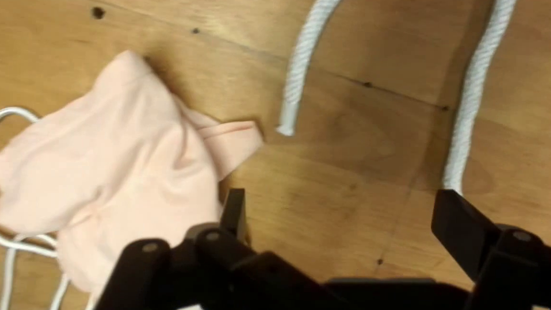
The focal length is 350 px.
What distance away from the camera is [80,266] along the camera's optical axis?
0.305m

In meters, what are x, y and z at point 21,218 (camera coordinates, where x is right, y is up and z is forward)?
(-0.211, -0.053, 0.292)

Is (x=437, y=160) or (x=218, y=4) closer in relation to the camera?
(x=218, y=4)

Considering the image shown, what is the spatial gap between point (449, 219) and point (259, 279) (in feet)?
0.317

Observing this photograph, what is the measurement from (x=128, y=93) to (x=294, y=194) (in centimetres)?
16.3

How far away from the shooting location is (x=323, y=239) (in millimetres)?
334

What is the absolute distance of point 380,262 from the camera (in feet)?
1.122

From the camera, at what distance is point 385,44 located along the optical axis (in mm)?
282

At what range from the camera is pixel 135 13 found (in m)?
0.274

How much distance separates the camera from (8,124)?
0.303 m

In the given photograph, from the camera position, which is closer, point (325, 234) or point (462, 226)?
point (462, 226)

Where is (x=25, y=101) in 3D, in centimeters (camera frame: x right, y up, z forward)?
(-21.2, 4.5, 29.7)

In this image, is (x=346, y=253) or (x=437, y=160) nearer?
(x=437, y=160)

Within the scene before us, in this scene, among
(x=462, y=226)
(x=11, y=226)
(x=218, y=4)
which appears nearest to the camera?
(x=462, y=226)

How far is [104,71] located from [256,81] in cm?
11.7

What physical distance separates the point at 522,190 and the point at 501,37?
0.458 ft

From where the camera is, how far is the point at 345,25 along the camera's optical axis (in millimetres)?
277

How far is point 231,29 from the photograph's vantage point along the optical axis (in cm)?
27.8

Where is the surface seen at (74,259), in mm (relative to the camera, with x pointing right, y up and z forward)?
(-174, -90, 304)

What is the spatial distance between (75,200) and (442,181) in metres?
0.314

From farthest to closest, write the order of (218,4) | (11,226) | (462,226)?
(11,226), (218,4), (462,226)

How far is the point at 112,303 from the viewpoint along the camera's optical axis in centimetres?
8.5

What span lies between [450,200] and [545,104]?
0.225 metres
